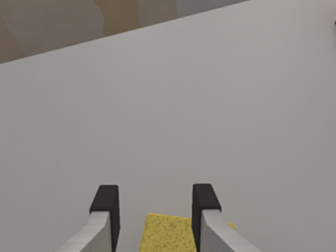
More than 200 millimetres between the camera and the point at [178, 93]?
yes
Give me the range from the camera to the point at [314, 52]. [millimeters]
388 millimetres
I'm trying to tell which is farther from the camera, the point at [221, 127] or the point at [245, 76].
the point at [245, 76]
How far away does the point at [233, 88] sit from the point where this was shot (millimeters)?
350 millimetres
